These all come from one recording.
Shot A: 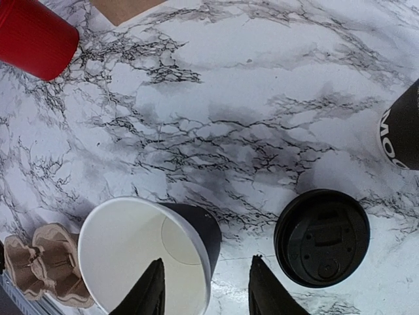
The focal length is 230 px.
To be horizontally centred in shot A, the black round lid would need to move left.
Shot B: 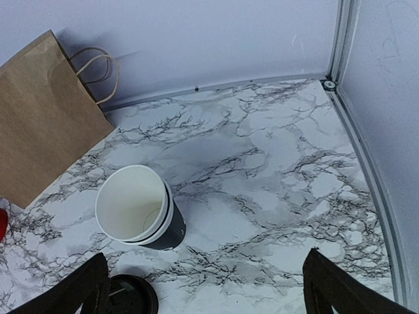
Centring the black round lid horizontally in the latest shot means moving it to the right.
